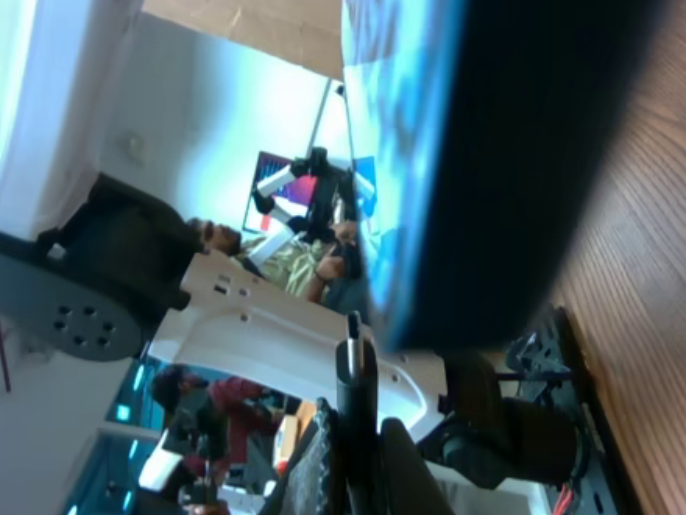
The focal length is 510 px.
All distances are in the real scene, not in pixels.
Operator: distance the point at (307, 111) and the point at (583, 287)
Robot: ~299.8 centimetres
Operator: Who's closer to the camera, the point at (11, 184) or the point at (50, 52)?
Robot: The point at (50, 52)
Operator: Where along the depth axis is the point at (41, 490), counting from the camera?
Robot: ~455.3 centimetres
